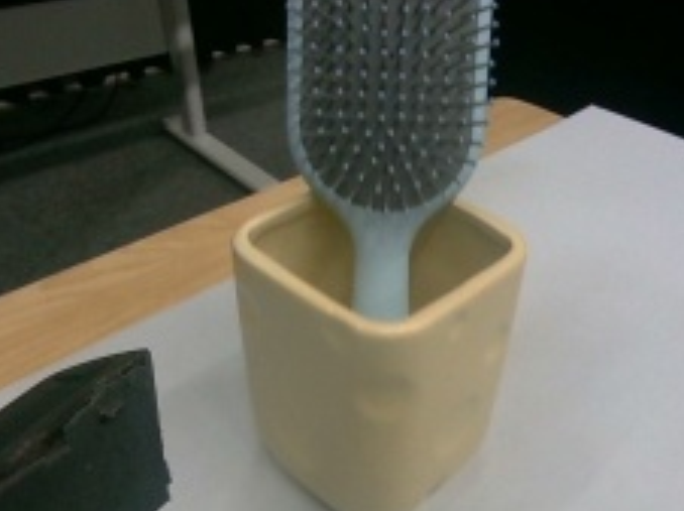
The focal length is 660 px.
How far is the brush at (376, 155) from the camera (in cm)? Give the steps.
Real size ~ 6.5 cm
Opposite edges: (292, 155), (479, 155)
Apparent size = 479 - 292 = 187 px
Distance = focal length * real size / apparent size = 660 * 6.5 / 187 = 22.9 cm
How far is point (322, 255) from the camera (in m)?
0.261
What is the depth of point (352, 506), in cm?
25.7
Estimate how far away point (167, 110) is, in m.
1.972
